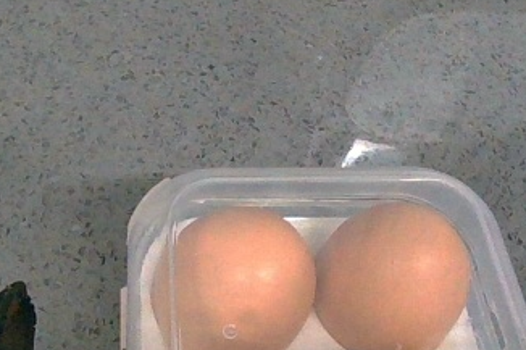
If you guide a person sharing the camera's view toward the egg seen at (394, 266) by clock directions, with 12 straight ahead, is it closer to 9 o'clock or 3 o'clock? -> 3 o'clock
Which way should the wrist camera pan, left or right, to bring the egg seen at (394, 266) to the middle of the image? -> Right
